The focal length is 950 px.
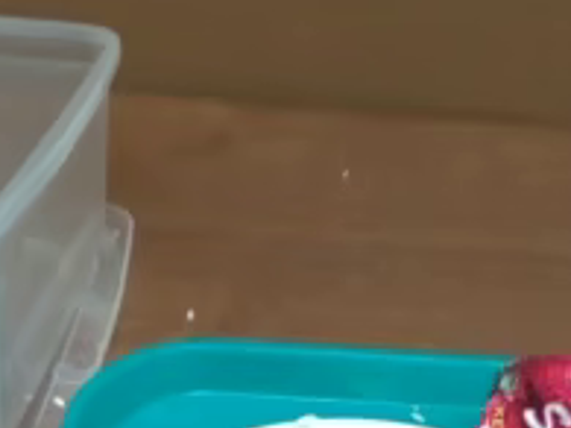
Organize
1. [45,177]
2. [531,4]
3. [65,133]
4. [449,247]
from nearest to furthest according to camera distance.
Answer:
[45,177] → [65,133] → [449,247] → [531,4]

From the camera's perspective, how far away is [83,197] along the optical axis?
0.359m

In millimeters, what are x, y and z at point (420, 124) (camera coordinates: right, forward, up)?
(86, 600, 56)

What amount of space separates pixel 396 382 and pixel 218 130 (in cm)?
25.5

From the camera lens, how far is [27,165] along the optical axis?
290 millimetres

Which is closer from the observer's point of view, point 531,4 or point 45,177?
point 45,177

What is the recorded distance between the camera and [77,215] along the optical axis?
356mm

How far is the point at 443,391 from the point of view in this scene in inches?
14.30

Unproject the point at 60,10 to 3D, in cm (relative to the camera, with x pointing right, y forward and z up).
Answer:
(-13.9, 60.6, 12.6)

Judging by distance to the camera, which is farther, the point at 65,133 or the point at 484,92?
the point at 484,92

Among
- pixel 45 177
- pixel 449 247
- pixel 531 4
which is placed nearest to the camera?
pixel 45 177

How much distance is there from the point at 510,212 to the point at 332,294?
0.430 ft

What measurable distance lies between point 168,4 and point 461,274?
0.266 m

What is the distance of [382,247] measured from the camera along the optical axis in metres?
0.469

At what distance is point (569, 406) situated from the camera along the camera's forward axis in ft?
0.870

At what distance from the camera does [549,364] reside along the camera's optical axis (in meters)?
0.278

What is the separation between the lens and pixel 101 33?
39.6 centimetres

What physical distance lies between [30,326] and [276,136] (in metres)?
0.281

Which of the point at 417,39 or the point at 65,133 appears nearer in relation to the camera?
the point at 65,133

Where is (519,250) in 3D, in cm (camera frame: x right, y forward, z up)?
(11.8, 47.3, -1.9)

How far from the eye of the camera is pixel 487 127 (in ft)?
1.975

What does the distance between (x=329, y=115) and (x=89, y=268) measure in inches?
9.54

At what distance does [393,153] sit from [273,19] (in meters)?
0.117
